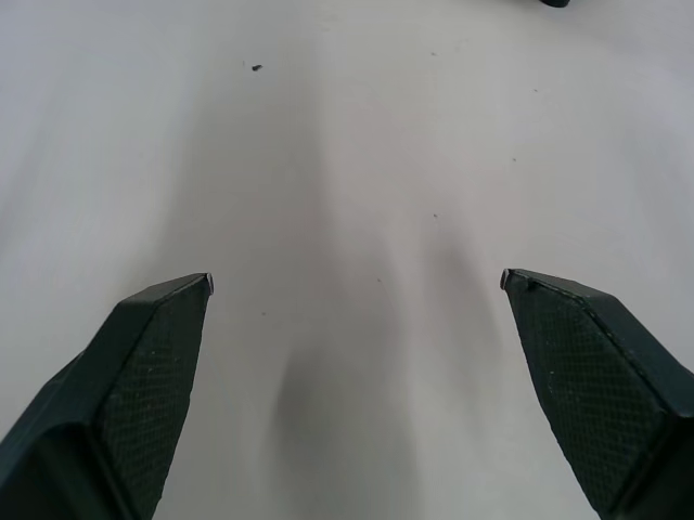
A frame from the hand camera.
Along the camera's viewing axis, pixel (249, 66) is 17.8 centimetres out.
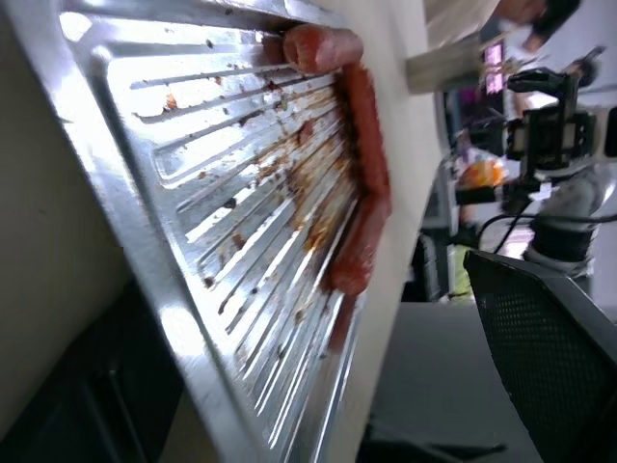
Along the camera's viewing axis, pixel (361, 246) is 17.3 centimetres out.
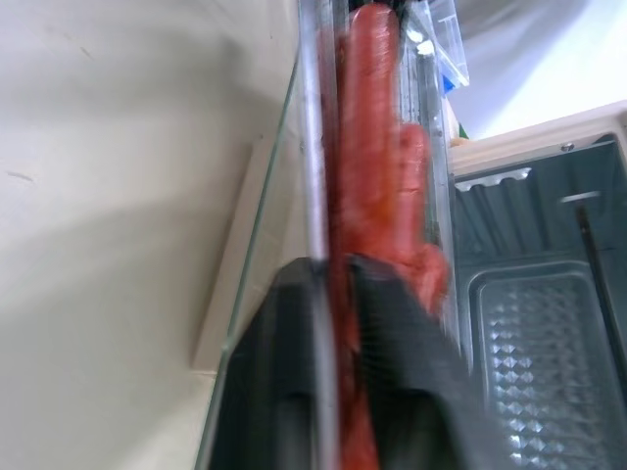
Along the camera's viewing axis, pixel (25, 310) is 11.9 centimetres out.
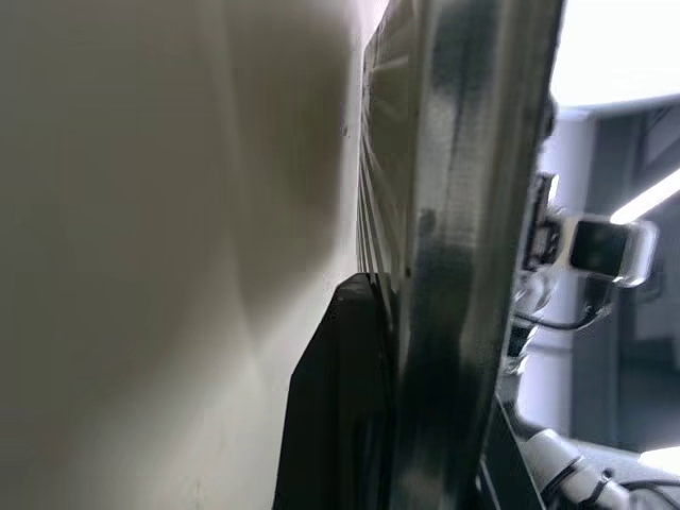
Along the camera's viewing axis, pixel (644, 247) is 28.6 centimetres out.
